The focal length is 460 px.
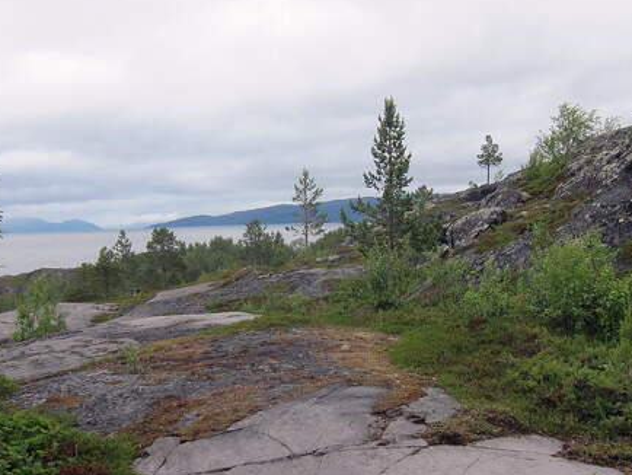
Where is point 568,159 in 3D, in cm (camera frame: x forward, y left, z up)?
(6354, -3509, 1071)

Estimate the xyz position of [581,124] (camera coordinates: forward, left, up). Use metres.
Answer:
(66.42, -38.47, 16.21)

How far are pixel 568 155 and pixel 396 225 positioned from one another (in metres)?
40.9

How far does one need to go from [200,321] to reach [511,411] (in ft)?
60.6

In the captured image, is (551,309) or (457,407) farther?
(551,309)

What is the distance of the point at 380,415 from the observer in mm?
9286

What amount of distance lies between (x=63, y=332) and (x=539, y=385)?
23.0 meters

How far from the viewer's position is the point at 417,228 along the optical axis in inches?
1500

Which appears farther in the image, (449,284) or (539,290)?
(449,284)

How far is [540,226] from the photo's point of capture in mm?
21268

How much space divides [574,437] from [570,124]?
69.8m

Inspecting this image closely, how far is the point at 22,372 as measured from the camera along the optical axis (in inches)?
596

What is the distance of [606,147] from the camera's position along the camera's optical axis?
51313 millimetres

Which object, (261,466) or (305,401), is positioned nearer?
(261,466)

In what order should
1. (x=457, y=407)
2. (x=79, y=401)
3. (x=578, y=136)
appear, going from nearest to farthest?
1. (x=457, y=407)
2. (x=79, y=401)
3. (x=578, y=136)

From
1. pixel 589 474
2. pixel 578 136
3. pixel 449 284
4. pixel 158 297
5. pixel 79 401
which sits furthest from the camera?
pixel 578 136

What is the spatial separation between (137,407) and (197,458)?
11.2 ft

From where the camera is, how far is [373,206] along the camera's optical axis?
39.0 m

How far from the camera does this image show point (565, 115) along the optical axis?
227 feet

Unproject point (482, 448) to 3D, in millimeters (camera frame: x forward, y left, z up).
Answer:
(7930, -2968, -3751)

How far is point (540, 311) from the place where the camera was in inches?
566

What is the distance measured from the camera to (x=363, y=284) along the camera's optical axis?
23.3 m

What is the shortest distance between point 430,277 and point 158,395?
47.2 feet
